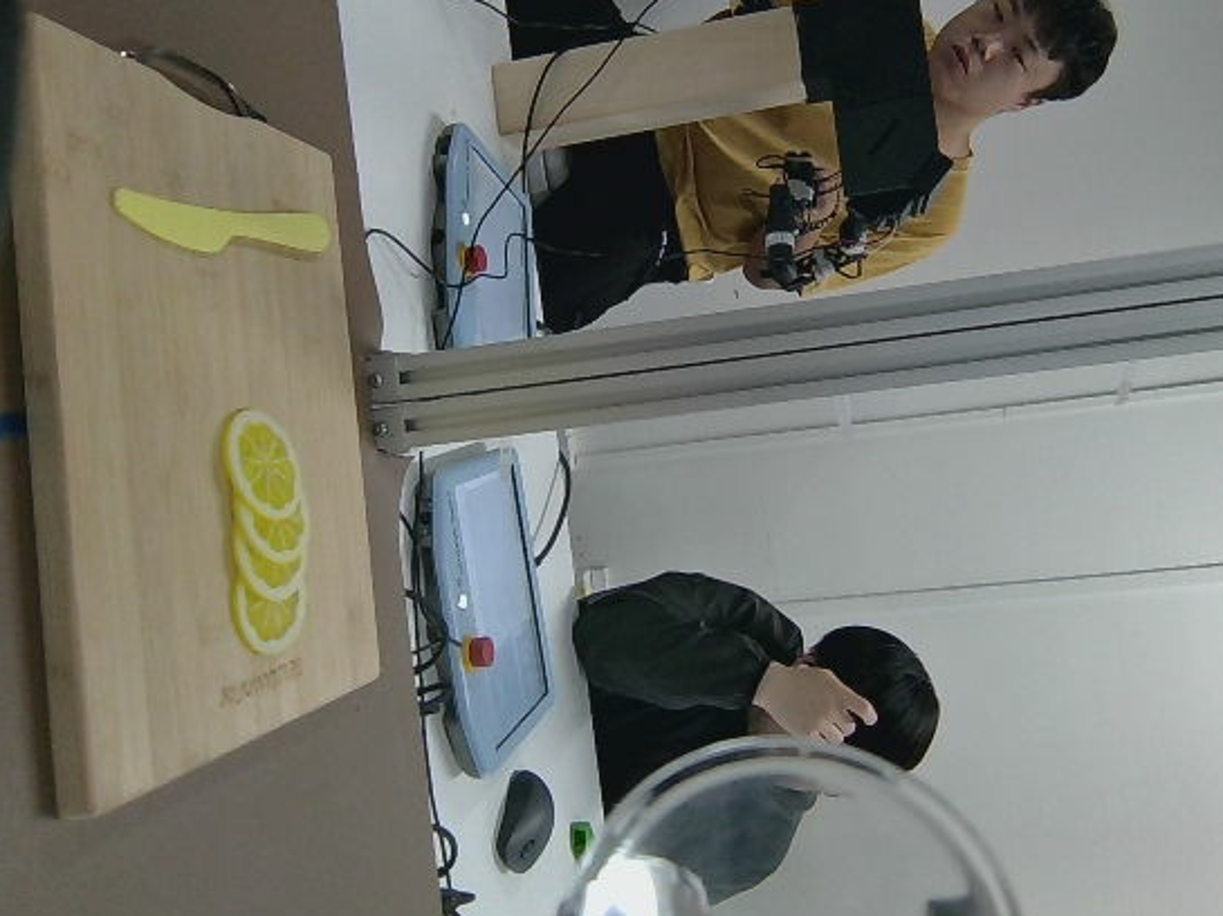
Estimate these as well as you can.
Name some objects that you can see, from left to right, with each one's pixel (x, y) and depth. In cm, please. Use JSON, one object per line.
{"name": "wooden cutting board", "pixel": [138, 346], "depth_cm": 46.3}
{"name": "yellow knife", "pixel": [200, 230], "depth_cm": 51.3}
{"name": "lemon slice", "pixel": [259, 456], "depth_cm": 53.0}
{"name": "lemon slice", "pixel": [265, 627], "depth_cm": 52.3}
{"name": "lemon slice", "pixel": [265, 578], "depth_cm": 52.0}
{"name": "lemon slice", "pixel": [283, 542], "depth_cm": 53.3}
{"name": "black computer mouse", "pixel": [526, 825], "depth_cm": 107.3}

